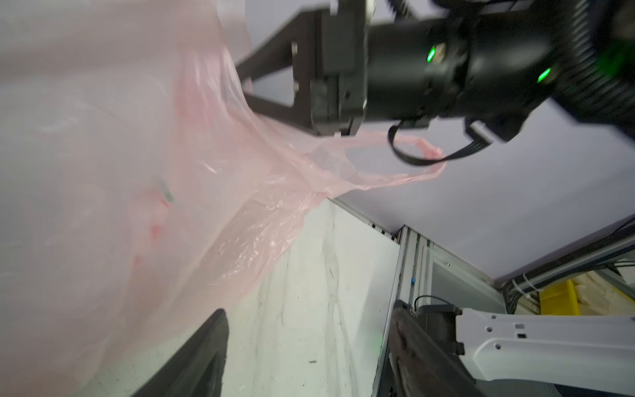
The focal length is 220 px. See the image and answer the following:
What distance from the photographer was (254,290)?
15.44 inches

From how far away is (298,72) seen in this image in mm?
137

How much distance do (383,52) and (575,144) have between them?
19.27 inches

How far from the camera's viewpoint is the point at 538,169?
426 millimetres

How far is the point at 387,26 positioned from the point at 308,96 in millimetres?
60

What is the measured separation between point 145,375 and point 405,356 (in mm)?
358

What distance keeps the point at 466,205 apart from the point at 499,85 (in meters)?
0.48

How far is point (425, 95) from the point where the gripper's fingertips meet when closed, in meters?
0.13

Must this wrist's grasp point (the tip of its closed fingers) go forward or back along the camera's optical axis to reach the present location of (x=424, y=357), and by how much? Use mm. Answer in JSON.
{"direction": "back", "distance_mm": 24}

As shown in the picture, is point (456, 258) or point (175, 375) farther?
point (456, 258)

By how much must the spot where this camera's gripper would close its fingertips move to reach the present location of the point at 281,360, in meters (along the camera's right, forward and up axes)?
(-0.046, 0.249, -0.186)

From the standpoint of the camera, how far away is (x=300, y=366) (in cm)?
34.6

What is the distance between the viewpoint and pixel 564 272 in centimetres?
48.3

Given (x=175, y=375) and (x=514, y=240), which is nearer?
(x=175, y=375)

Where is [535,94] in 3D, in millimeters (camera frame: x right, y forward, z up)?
(126, 126, 53)

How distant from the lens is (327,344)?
37.8 centimetres

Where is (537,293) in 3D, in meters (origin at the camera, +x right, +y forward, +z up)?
(0.612, 0.603, -0.247)

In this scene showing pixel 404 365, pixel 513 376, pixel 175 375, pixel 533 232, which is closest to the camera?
pixel 175 375

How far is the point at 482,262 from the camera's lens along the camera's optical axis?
1.953 ft

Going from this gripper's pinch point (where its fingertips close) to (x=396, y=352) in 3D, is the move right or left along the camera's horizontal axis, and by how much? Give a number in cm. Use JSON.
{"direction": "right", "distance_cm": 3.7}

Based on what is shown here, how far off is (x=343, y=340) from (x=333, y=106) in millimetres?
390

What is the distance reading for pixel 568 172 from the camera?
1.346ft

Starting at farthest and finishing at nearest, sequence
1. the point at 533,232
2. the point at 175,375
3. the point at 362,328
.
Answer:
1. the point at 533,232
2. the point at 362,328
3. the point at 175,375

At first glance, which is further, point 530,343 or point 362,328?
point 362,328

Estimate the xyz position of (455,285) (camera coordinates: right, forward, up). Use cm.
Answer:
(35.6, 55.2, -20.7)

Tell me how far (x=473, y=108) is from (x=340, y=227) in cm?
43.4

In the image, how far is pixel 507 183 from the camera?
46.2cm
